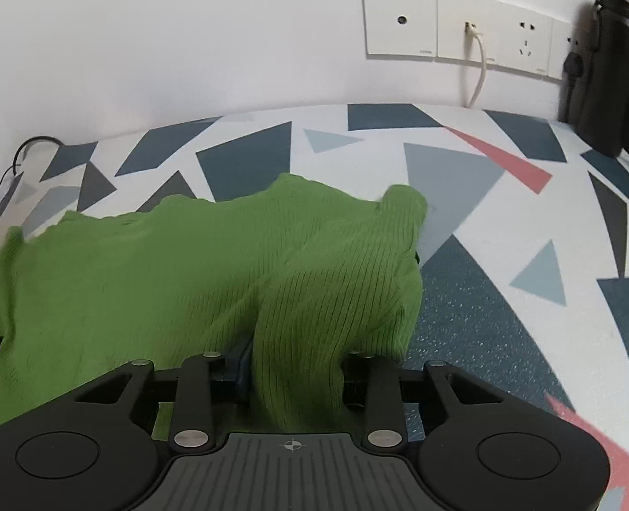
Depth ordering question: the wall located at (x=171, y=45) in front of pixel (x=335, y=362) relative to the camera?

No.

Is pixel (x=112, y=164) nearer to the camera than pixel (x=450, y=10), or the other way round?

Pixel (x=450, y=10).

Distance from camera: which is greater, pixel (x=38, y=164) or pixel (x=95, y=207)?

Pixel (x=38, y=164).

